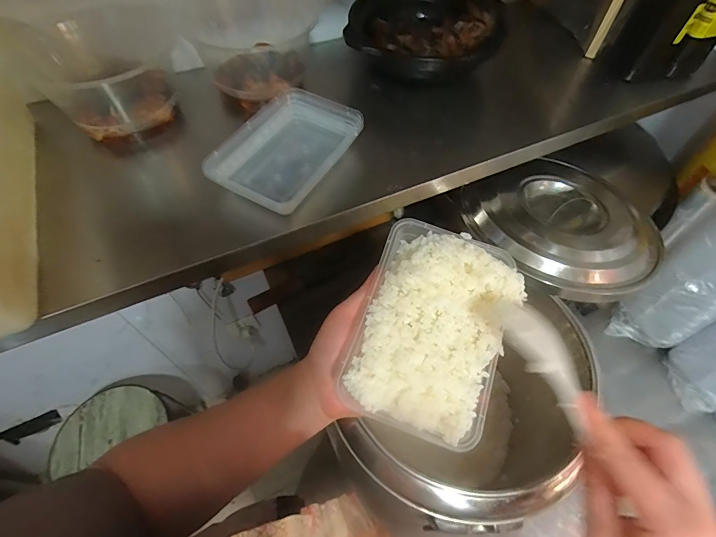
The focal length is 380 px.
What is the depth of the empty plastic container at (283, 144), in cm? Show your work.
Edge pixels: (325, 98), (239, 195)
True size ≈ 15.0 cm
Size in pixels = √((325 − 239)² + (195 − 98)²) = 130 px
Distance from the camera = focal length × true size / size in pixels = 380 × 15.0 / 130 = 43.8 cm
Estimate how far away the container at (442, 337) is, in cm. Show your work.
Edge pixels: (471, 238), (404, 431)
True size ≈ 16.1 cm
Size in pixels = √((471 − 404)² + (431 − 238)²) = 204 px
Distance from the camera = focal length × true size / size in pixels = 380 × 16.1 / 204 = 30.0 cm
